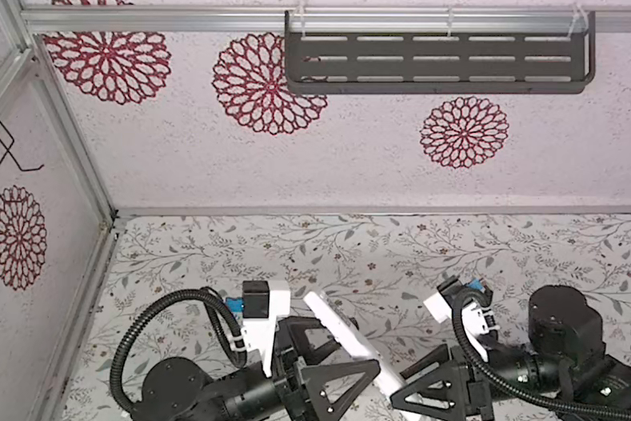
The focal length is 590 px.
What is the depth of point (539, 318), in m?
0.582
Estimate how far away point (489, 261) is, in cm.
115.5
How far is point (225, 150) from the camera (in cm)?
115.9
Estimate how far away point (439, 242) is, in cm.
119.2
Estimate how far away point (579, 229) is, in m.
1.213
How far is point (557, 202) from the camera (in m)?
1.277
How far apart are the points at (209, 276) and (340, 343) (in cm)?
57.6
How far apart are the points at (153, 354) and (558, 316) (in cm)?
71.5
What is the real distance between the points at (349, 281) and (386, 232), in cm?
15.0
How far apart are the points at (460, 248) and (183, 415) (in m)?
0.754
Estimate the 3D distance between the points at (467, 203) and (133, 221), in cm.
70.3
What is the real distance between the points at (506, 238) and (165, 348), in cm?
68.1
